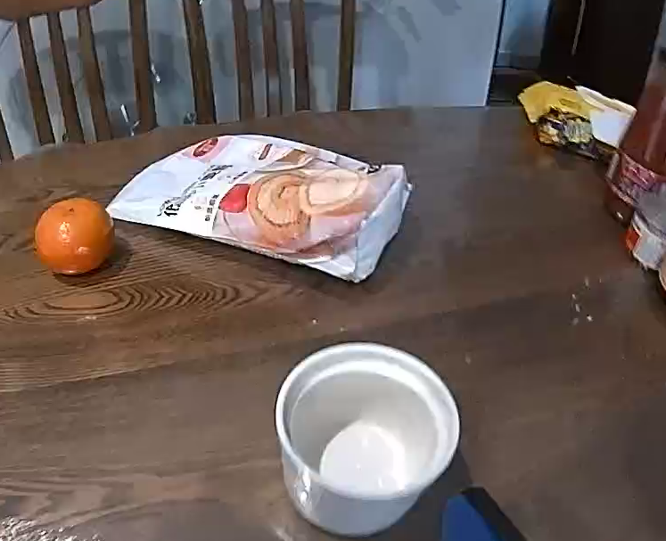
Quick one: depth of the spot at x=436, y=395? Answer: About 258 millimeters.
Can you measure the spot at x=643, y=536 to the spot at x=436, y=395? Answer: About 171 millimeters.
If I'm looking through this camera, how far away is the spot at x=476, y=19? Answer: About 1466 millimeters.
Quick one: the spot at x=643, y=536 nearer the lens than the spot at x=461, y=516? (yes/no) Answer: No.
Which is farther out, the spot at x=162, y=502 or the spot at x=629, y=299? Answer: The spot at x=629, y=299.
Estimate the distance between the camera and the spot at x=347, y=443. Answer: About 289 millimeters.
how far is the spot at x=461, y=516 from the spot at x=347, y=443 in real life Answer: About 191 millimeters.
